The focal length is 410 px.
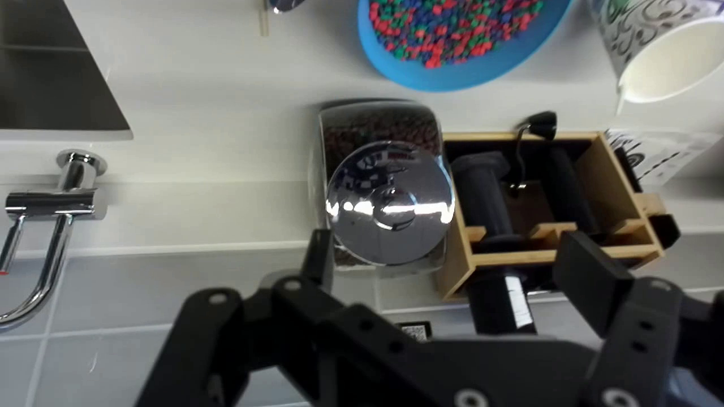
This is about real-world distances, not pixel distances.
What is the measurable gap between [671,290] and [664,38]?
0.298 metres

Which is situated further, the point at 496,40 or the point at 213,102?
the point at 213,102

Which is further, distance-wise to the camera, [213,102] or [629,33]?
[213,102]

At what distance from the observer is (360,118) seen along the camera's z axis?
43.7 cm

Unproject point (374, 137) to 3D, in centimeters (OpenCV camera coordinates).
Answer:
(1.0, -7.0, 42.5)

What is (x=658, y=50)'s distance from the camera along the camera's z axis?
0.350 metres

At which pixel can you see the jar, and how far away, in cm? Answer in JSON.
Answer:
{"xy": [380, 127], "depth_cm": 43.1}

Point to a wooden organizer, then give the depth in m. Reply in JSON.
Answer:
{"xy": [461, 254], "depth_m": 0.485}

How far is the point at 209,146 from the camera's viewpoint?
1.752ft

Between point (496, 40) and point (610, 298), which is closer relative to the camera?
point (610, 298)

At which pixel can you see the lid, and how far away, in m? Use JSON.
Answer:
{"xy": [391, 235], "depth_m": 0.401}

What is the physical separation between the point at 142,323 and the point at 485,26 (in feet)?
1.662

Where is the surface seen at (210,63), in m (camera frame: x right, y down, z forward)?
(-0.158, -0.145, 0.425)

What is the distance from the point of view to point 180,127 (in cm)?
50.1

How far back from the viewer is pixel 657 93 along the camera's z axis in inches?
15.07

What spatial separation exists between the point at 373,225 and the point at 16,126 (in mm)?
419

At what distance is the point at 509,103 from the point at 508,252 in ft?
0.626

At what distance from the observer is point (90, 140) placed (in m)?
0.504

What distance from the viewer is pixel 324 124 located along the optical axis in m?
0.432

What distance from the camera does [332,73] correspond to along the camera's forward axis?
45.3 centimetres
